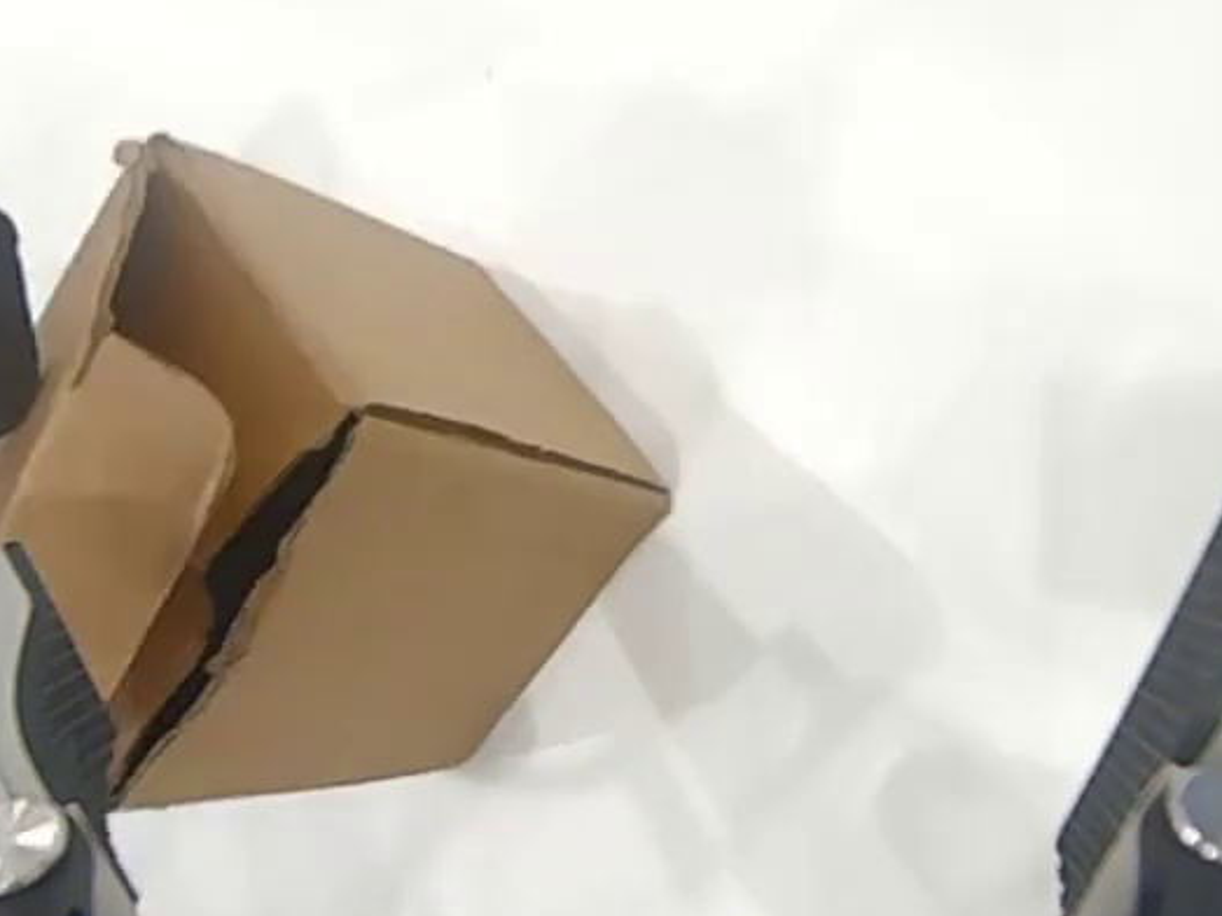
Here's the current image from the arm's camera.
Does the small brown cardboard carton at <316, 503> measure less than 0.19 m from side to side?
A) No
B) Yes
B

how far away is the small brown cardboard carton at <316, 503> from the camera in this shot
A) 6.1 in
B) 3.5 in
A

